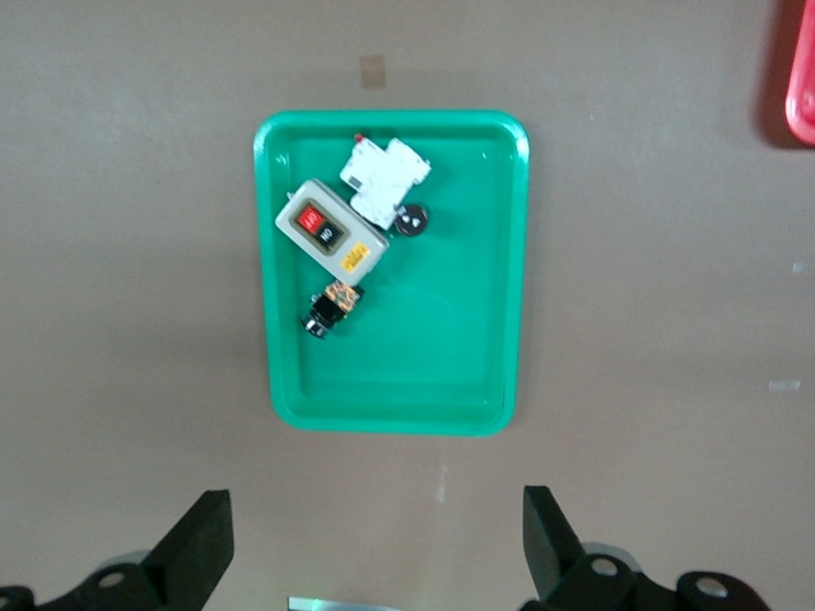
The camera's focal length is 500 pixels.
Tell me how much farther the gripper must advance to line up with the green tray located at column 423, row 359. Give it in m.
0.380 m
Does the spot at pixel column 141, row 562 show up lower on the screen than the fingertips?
yes
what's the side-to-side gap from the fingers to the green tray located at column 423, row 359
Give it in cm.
right by 2.3 cm
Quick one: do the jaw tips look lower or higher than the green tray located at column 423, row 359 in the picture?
lower
